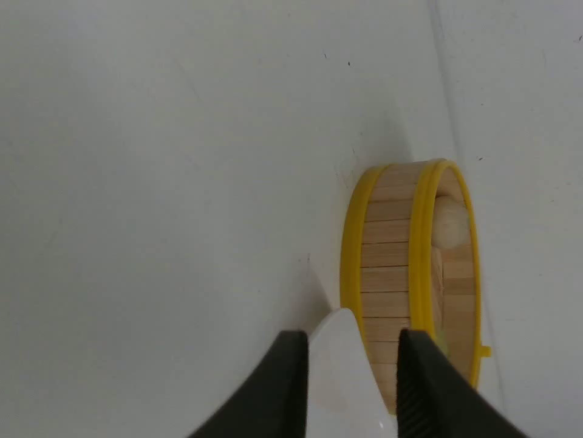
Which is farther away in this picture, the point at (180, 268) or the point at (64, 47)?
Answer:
the point at (180, 268)
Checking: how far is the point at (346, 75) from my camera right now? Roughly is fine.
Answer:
43 centimeters
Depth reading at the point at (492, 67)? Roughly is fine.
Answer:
73 centimeters
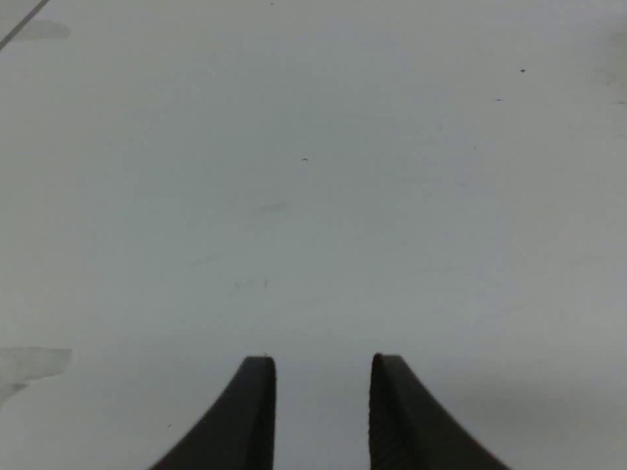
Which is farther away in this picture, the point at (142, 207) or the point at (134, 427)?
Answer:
the point at (142, 207)
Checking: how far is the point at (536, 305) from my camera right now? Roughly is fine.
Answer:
28 centimeters
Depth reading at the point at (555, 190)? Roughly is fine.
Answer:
35 centimeters
